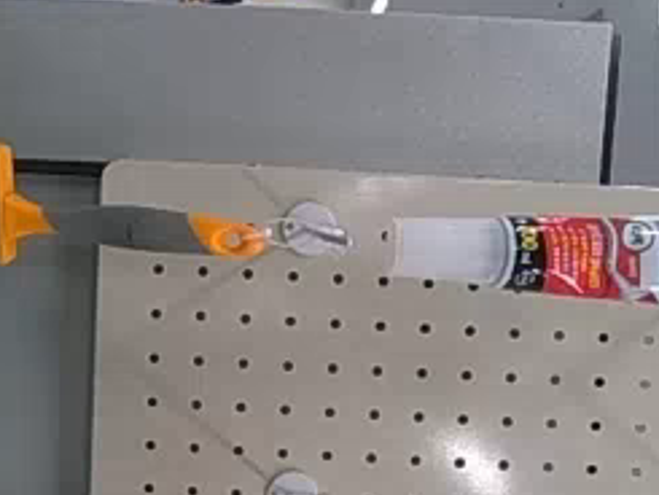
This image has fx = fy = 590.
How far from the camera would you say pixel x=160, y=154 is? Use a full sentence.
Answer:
Pixel x=160, y=154 appears at a camera distance of 15 in.
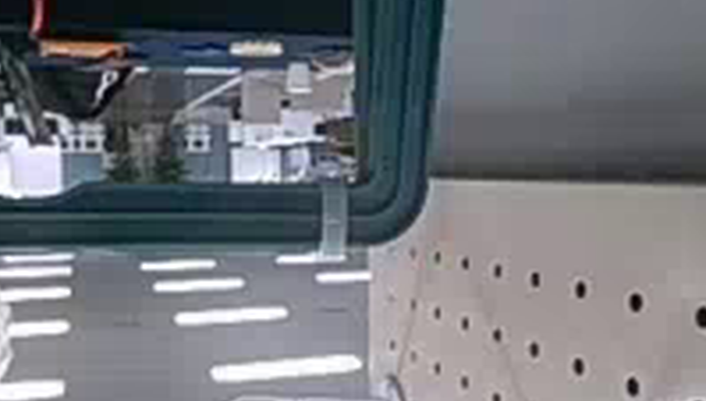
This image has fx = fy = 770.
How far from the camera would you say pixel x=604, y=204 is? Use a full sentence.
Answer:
Pixel x=604, y=204 appears at a camera distance of 11 in.
